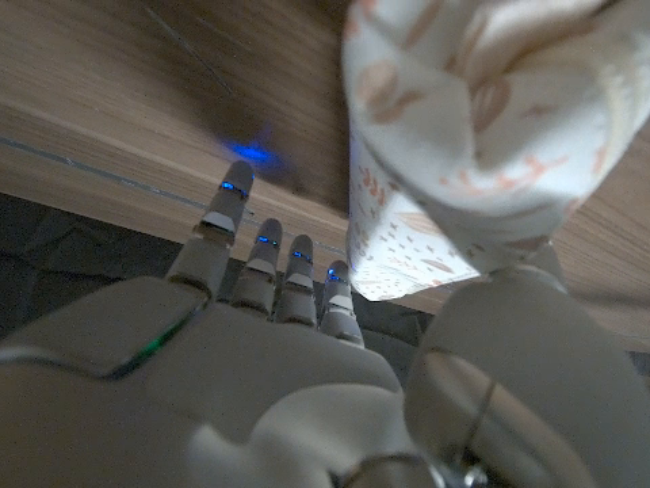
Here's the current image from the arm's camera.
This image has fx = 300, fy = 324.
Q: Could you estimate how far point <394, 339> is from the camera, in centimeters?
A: 70.7
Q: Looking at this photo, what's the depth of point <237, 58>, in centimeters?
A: 11.2
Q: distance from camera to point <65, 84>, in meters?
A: 0.159
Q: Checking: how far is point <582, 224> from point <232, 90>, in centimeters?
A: 18.7
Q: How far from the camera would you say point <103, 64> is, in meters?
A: 0.136
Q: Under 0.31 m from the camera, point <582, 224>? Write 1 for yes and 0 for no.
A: 1
